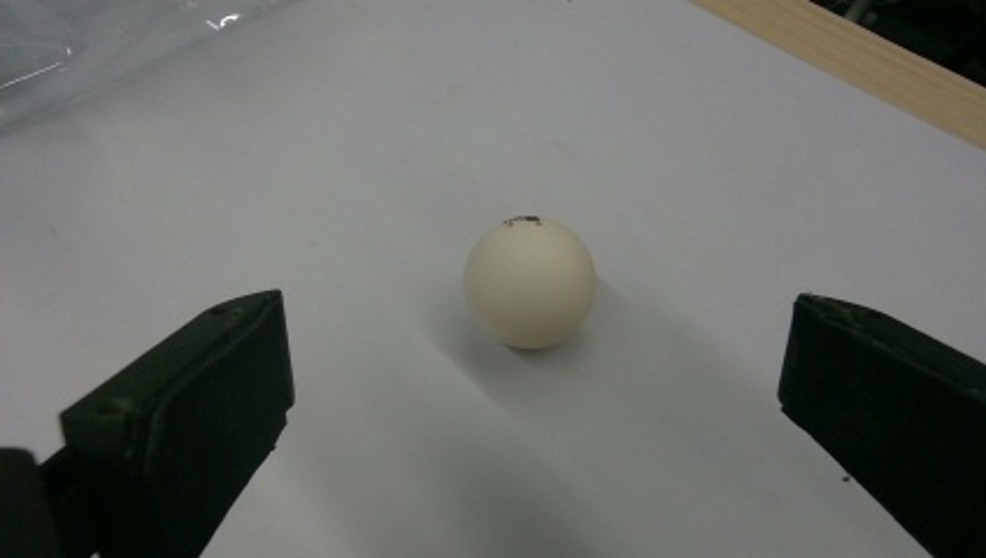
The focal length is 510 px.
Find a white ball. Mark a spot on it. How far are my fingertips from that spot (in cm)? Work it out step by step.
Where the fingertips would meet: pixel (532, 307), depth ≈ 11.2 cm
White ball: pixel (529, 268), depth ≈ 14.0 cm
Ahead = object depth − fingertip depth = 14.0 − 11.2 = 2.8 cm
Right of the fingertips ≈ 0.1 cm
Down from the fingertips ≈ -0.9 cm
Straight-line distance = √(ahead² + right² + down²) = √(2.8² + 0.1² + (-0.9)²) = 2.9 cm
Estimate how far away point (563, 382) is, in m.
0.161
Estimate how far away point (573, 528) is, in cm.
14.0
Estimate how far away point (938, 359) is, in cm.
6.7
